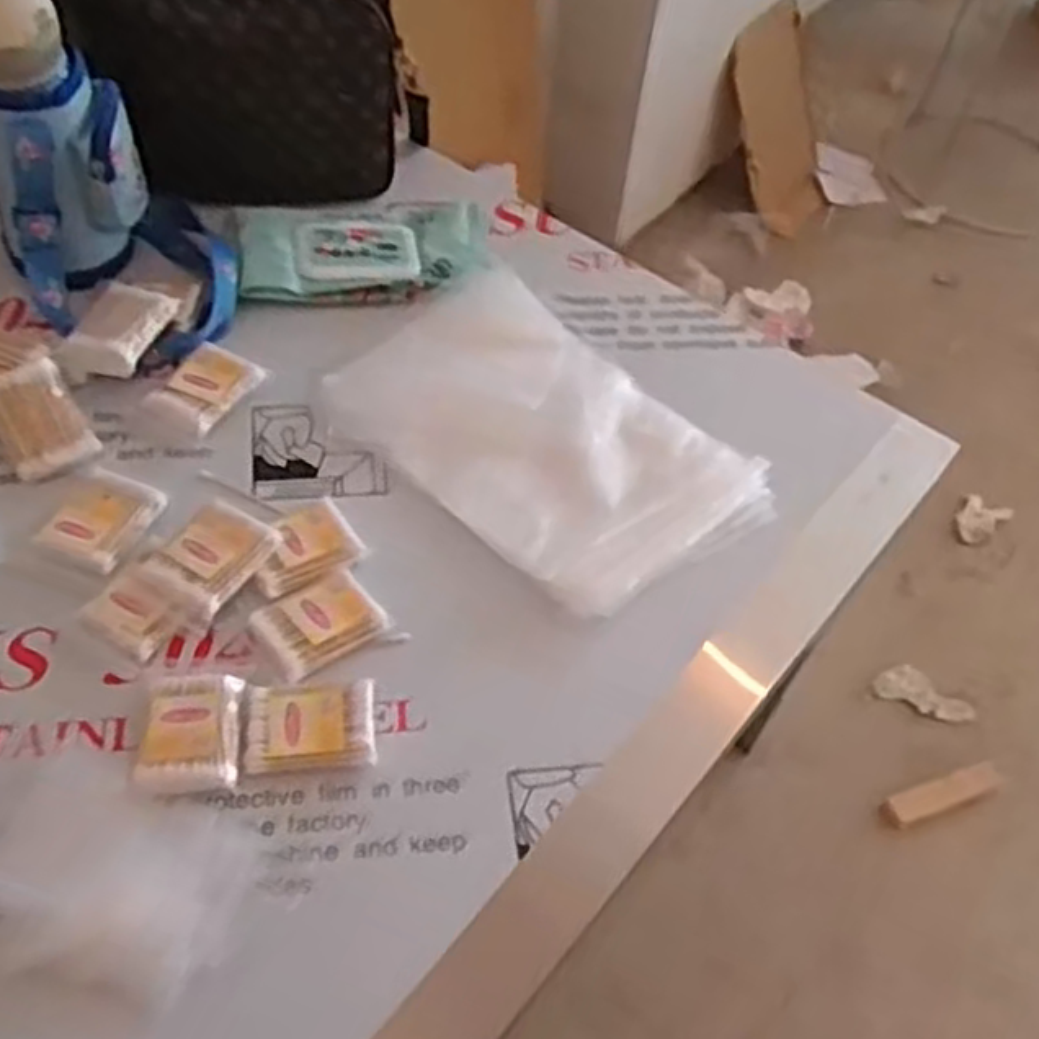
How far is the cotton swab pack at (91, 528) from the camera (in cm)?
72.9
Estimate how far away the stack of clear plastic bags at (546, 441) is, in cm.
80.1
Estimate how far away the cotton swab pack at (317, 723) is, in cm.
65.6
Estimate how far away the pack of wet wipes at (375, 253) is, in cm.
87.9
